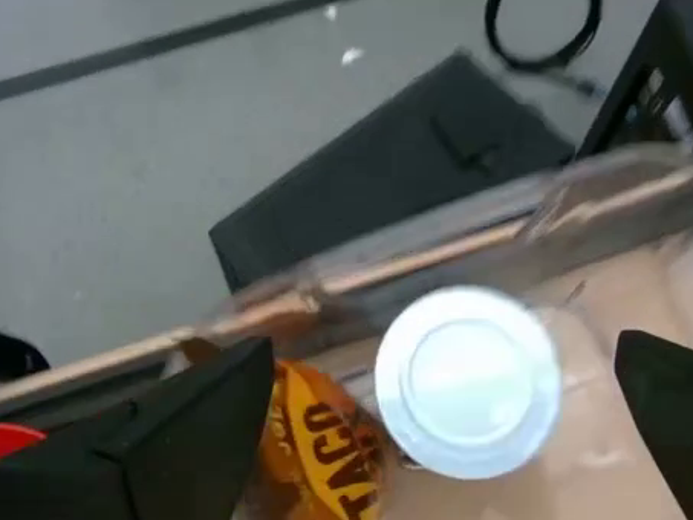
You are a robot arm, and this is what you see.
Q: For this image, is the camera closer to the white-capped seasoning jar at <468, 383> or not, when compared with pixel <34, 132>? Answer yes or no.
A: yes
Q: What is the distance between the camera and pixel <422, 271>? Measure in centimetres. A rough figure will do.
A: 21 centimetres
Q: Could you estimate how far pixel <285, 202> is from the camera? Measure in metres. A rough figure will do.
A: 0.65 metres
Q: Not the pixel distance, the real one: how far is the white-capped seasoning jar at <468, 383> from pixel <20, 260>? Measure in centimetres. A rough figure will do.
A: 139 centimetres
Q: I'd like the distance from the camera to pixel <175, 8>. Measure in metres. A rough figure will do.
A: 1.50 metres
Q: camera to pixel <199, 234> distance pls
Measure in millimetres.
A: 1212 millimetres
